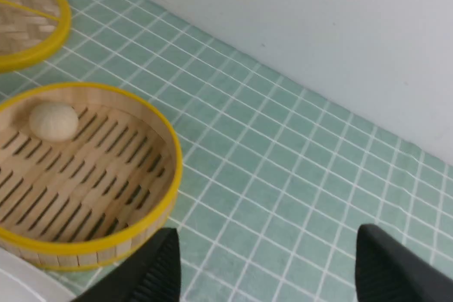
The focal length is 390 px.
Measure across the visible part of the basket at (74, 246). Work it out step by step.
Physical span ≈ 22.5 cm
Edge pixels: (74, 82), (74, 270)
Span in the image = 270 - 82 = 188 px
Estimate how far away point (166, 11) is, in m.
0.717
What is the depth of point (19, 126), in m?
0.470
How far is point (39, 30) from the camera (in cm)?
57.7
